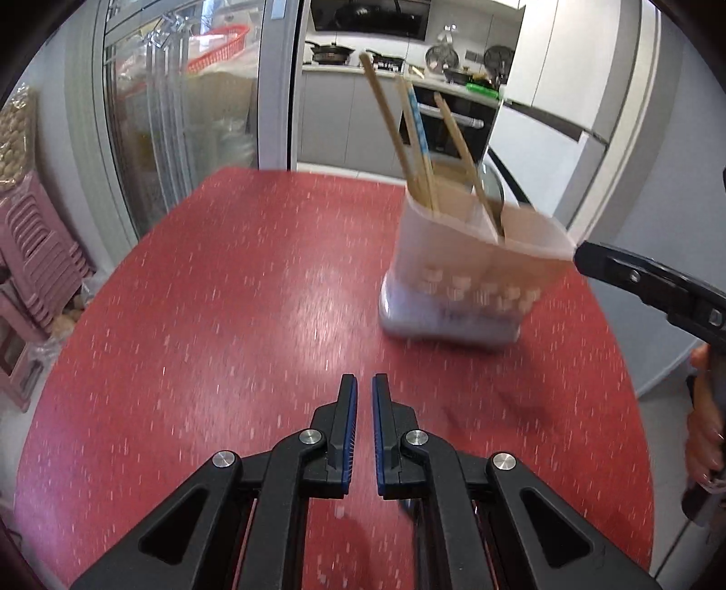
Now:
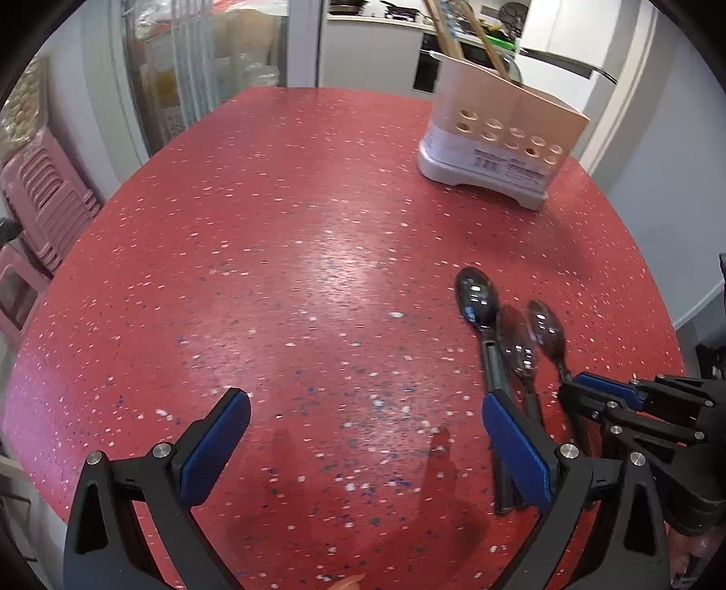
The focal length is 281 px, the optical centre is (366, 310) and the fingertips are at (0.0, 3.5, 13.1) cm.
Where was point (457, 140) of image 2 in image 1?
[420, 298]
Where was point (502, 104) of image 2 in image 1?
[471, 260]
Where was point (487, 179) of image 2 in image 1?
[451, 334]
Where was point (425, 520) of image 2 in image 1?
out of view
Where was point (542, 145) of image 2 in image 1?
[516, 293]
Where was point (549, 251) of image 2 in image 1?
[513, 402]
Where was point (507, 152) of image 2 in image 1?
[475, 307]
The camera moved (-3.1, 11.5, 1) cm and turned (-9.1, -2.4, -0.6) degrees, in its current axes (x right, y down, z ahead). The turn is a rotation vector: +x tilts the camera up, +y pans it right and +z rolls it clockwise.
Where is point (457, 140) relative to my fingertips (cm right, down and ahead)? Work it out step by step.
In image 1: (420, 298)
Lens distortion: too large to triangulate
Depth ≈ 22.0 cm
Right of the camera ≈ 8.7 cm
Down from the camera ≈ -16.1 cm
From the fingertips = (right, down, depth) − fingertips = (8.7, -16.1, 22.0) − (0.0, 3.5, 13.1) = (8.7, -19.6, 8.9) cm
Between the fingers? no
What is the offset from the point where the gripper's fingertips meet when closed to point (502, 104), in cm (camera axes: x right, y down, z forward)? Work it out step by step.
In image 1: (471, 260)
Lens distortion: too large to triangulate
Depth ≈ 17.3 cm
Right of the camera ≈ 11.9 cm
Down from the camera ≈ -17.9 cm
From the fingertips = (right, down, depth) − fingertips = (11.9, -17.9, 17.3) − (0.0, 3.5, 13.1) = (11.9, -21.4, 4.2) cm
Between the fingers? no
